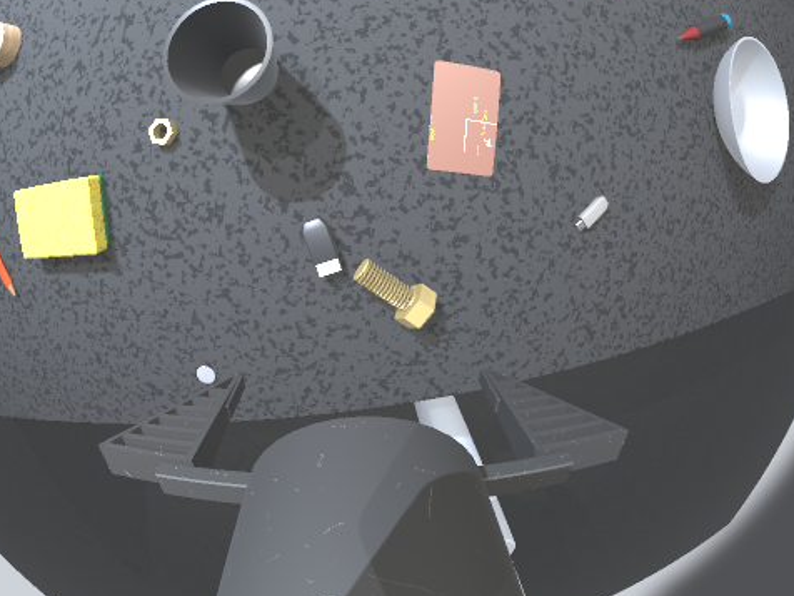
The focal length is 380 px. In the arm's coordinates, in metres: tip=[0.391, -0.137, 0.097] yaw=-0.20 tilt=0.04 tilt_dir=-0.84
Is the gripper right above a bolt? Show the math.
Bolt: at (399, 294)
Spot straight below the gripper: (352, 266)
Error right in the image ≈ 0.035 m
Error up in the image ≈ -0.016 m
Image right, in the arm's axes = (cos(yaw), sin(yaw)) = (cos(-0.20), sin(-0.20)) = (0.980, -0.199)
Image up, in the arm's axes = (-sin(yaw), cos(yaw)) = (0.199, 0.980)
Move = error right × image right + error up × image up = 0.035 × (0.980, -0.199) + (-0.016) × (0.199, 0.980) = (0.031, -0.023) m
Goal = tip + move = (0.391, -0.137) + (0.031, -0.023) = (0.422, -0.160) m
Length of the move = √(0.031² + (-0.023)²) = 0.039 m
Lined up (within 0.02 m)? 0.039 ≥ 0.02, so no
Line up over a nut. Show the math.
Nut: at (169, 131)
Spot straight below the gripper: (352, 266)
Error right in the image ≈ -0.135 m
Error up in the image ≈ 0.117 m
Image right, in the arm's axes = (cos(yaw), sin(yaw)) = (cos(-0.20), sin(-0.20)) = (0.980, -0.199)
Image up, in the arm's axes = (-sin(yaw), cos(yaw)) = (0.199, 0.980)
Move = error right × image right + error up × image up = -0.135 × (0.980, -0.199) + 0.117 × (0.199, 0.980) = (-0.109, 0.142) m
Goal = tip + move = (0.391, -0.137) + (-0.109, 0.142) = (0.282, 0.005) m
Length of the move = √((-0.109)² + 0.142²) = 0.179 m
Lined up before moving (within 0.02 m)? 0.179 ≥ 0.02, so no
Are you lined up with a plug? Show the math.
Plug: at (321, 246)
Spot straight below the gripper: (352, 266)
Error right in the image ≈ -0.022 m
Error up in the image ≈ 0.021 m
Image right, in the arm's axes = (cos(yaw), sin(yaw)) = (cos(-0.20), sin(-0.20)) = (0.980, -0.199)
Image up, in the arm's axes = (-sin(yaw), cos(yaw)) = (0.199, 0.980)
Move = error right × image right + error up × image up = -0.022 × (0.980, -0.199) + 0.021 × (0.199, 0.980) = (-0.017, 0.025) m
Goal = tip + move = (0.391, -0.137) + (-0.017, 0.025) = (0.374, -0.112) m
Length of the move = √((-0.017)² + 0.025²) = 0.030 m
Lined up (within 0.02 m)? 0.030 ≥ 0.02, so no
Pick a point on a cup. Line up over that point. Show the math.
Cup: at (221, 54)
Spot straight below the gripper: (352, 266)
Error right in the image ≈ -0.089 m
Error up in the image ≈ 0.168 m
Image right, in the arm's axes = (cos(yaw), sin(yaw)) = (cos(-0.20), sin(-0.20)) = (0.980, -0.199)
Image up, in the arm's axes = (-sin(yaw), cos(yaw)) = (0.199, 0.980)
Move = error right × image right + error up × image up = -0.089 × (0.980, -0.199) + 0.168 × (0.199, 0.980) = (-0.054, 0.182) m
Goal = tip + move = (0.391, -0.137) + (-0.054, 0.182) = (0.337, 0.045) m
Length of the move = √((-0.054)² + 0.182²) = 0.190 m
Lined up before moving (within 0.02 m)? 0.190 ≥ 0.02, so no
